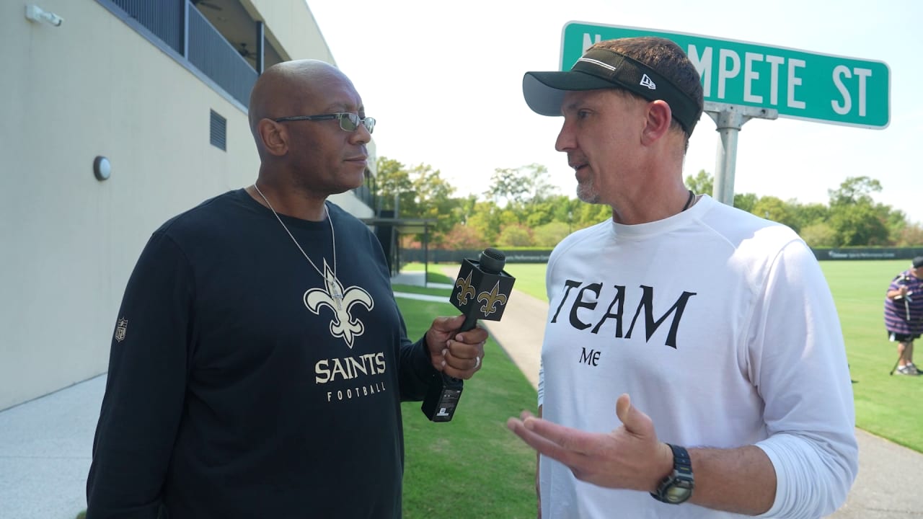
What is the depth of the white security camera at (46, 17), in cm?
564.1
